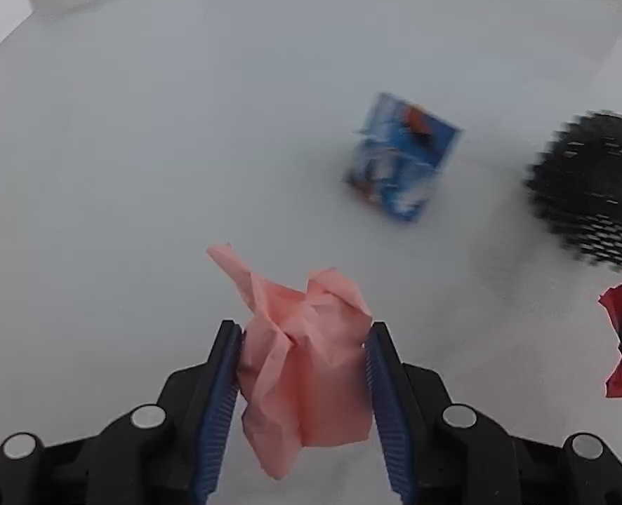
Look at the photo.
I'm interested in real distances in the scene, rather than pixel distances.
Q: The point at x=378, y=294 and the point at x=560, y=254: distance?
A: Approximately 0.134 meters.
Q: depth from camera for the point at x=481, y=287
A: It's about 0.236 meters away.
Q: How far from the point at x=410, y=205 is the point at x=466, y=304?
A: Roughly 0.064 meters.
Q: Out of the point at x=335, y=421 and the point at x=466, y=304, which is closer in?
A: Should be the point at x=335, y=421.
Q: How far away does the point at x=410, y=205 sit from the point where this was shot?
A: Estimated at 0.240 meters.
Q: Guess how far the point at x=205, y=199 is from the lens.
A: Close to 0.241 meters.
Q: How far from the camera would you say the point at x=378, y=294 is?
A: Around 0.227 meters.
